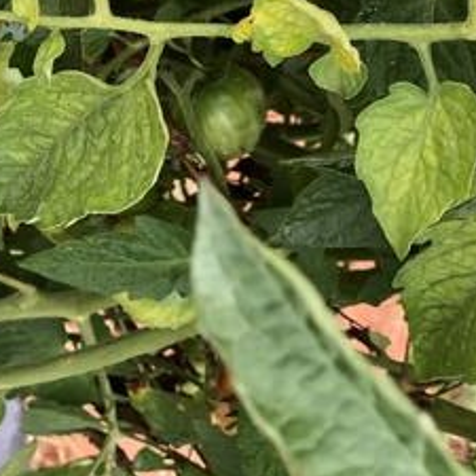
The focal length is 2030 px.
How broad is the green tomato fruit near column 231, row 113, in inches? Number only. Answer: 1.3
